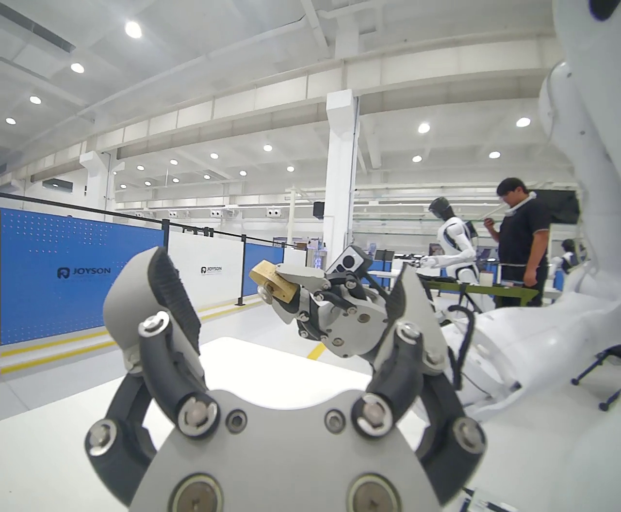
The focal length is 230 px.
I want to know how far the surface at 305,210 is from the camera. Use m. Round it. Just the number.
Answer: 6.6
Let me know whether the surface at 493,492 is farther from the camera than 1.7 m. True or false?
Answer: False.
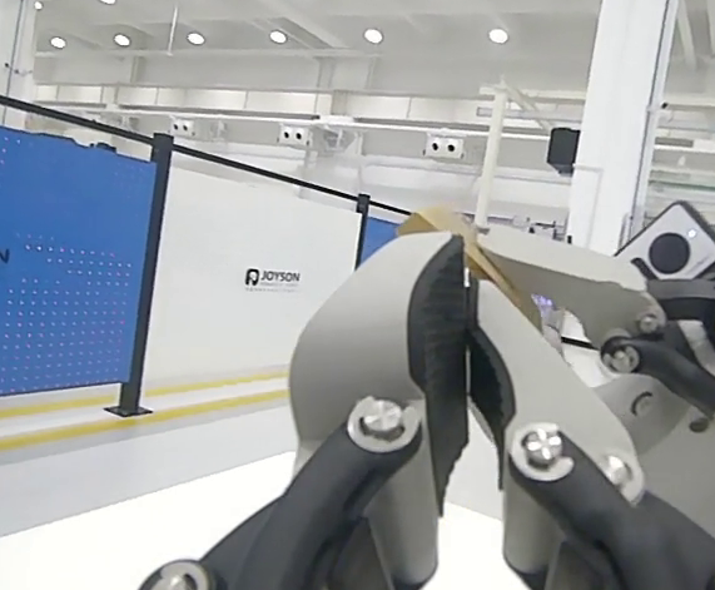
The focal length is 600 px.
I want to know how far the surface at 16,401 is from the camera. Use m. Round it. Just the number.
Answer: 2.4
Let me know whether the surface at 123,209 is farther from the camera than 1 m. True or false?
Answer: True.
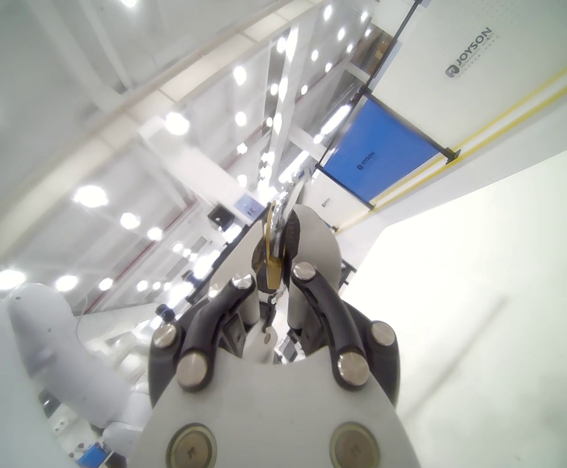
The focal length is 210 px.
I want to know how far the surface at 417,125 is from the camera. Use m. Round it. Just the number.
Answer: 2.1
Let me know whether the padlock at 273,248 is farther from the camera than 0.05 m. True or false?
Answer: True.
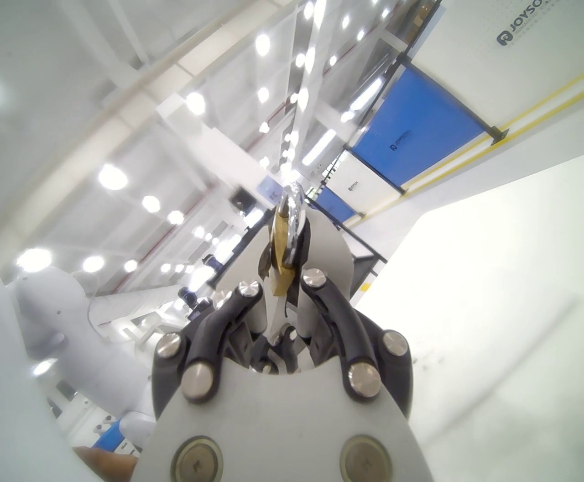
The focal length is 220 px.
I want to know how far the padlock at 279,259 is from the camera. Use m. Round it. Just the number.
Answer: 0.1
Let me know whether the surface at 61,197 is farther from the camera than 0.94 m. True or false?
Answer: True.
